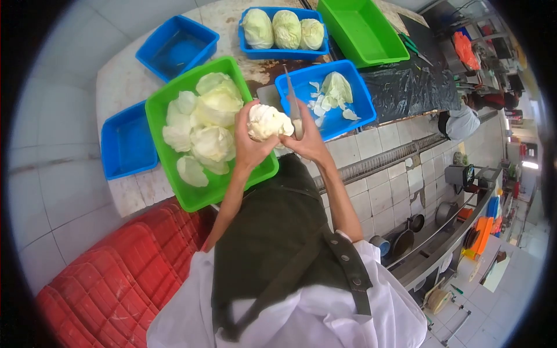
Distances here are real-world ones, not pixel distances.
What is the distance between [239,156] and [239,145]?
2.2cm

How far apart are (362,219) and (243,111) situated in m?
1.690

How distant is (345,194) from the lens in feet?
1.351

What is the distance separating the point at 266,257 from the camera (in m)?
0.260

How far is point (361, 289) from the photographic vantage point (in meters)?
0.200

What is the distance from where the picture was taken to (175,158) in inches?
19.58

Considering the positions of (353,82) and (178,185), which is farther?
(353,82)

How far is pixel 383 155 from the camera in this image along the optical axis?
5.481 feet

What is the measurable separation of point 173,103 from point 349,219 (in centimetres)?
64.5

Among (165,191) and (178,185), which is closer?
(178,185)

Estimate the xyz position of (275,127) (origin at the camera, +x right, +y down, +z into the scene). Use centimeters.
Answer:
(-1.5, -11.0, 35.7)

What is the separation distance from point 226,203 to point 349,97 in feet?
1.815

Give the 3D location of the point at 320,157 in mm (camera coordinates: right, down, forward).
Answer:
(83, -52, 390)

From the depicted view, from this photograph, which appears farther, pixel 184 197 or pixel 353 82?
pixel 353 82

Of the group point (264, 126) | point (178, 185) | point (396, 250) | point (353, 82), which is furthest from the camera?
point (396, 250)

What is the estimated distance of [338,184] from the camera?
40.6cm

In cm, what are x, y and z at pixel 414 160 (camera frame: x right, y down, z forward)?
(157.7, -24.1, 170.3)

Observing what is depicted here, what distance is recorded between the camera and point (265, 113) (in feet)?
1.113

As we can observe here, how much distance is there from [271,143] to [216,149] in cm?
23.6

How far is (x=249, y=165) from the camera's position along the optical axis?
1.189 ft

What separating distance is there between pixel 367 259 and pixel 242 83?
51.6 centimetres

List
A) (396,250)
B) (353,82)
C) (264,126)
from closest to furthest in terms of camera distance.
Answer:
(264,126) < (353,82) < (396,250)

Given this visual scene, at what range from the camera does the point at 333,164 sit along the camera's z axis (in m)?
0.400
